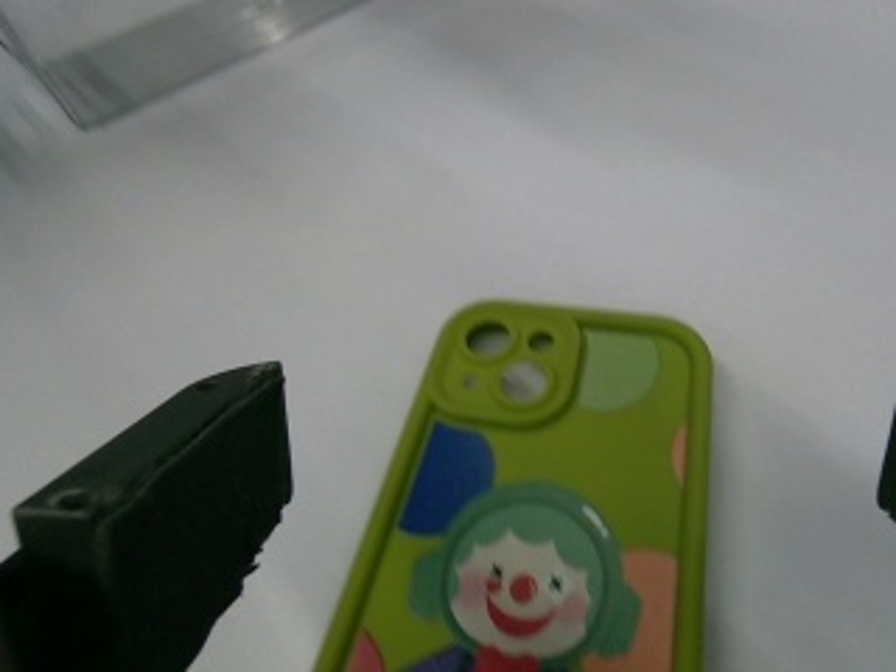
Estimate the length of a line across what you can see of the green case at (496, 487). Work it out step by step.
Physical span ≈ 7.5 cm
Opposite edges: (381, 484), (706, 494)
Apparent span = √((706 − 381)² + (494 − 484)²) = 325 px
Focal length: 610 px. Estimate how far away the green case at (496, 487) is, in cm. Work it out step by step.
Depth = focal length × physical span ÷ apparent span = 610 × 7.5 ÷ 325 = 14.1 cm
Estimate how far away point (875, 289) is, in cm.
18.0
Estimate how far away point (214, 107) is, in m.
0.293
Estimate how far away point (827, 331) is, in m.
0.172
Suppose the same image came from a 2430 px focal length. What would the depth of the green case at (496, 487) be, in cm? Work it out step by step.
Depth = focal length × physical span ÷ apparent span = 2430 × 7.5 ÷ 325 = 56.1 cm
